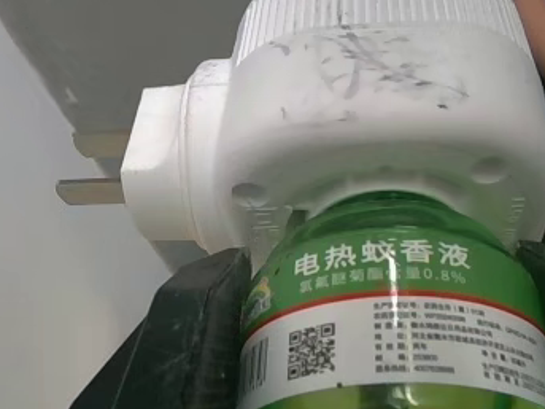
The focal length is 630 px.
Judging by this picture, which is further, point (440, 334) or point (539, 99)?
point (539, 99)

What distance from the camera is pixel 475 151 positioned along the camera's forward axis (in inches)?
3.32

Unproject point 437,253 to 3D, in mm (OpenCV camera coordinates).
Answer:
(19, 6, 72)

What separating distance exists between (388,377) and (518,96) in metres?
0.049

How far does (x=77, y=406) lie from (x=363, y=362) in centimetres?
3.0

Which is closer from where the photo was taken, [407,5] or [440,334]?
[440,334]

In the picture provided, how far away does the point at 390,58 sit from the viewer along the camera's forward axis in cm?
8.8

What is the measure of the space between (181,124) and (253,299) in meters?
0.038

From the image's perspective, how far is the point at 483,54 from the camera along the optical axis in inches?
3.57

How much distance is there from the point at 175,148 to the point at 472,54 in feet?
0.163

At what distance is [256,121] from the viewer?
0.289 feet

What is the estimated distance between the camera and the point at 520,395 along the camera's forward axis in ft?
0.212

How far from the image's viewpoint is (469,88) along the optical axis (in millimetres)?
85

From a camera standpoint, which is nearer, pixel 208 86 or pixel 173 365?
pixel 173 365

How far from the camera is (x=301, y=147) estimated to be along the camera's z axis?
0.085m

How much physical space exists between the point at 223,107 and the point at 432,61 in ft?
0.107

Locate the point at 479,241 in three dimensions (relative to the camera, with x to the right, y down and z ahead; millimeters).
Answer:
(26, 5, 77)

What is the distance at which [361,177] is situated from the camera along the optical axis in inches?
3.43

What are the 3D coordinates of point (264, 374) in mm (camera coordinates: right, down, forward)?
(-1, 19, 71)

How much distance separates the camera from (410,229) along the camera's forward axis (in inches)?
2.95
